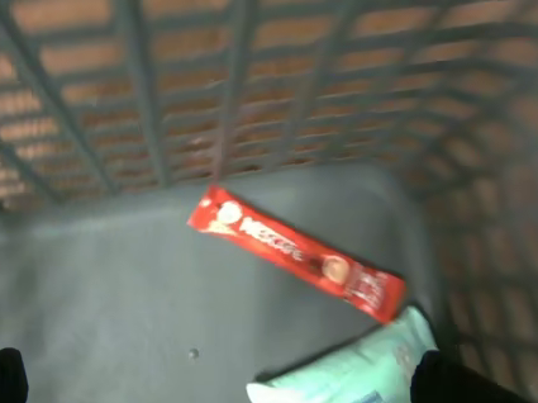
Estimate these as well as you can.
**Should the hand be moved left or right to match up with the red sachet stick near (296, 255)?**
right

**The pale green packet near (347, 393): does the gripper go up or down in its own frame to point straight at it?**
down

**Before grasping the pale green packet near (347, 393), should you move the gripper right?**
yes

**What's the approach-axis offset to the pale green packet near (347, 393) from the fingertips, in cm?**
11.5 centimetres

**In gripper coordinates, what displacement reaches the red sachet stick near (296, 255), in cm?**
right 5.6 centimetres, down 7.0 centimetres and forward 17.7 centimetres

